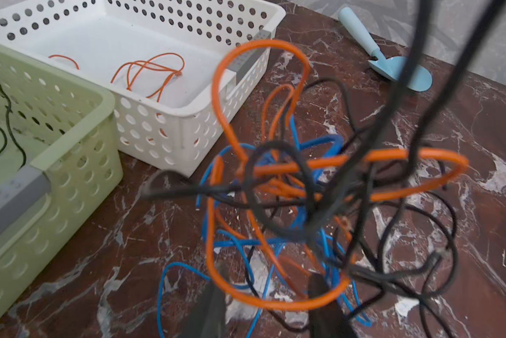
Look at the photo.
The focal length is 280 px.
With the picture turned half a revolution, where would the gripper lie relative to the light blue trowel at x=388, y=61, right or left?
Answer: Right
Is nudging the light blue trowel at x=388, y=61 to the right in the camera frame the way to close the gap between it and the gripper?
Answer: No
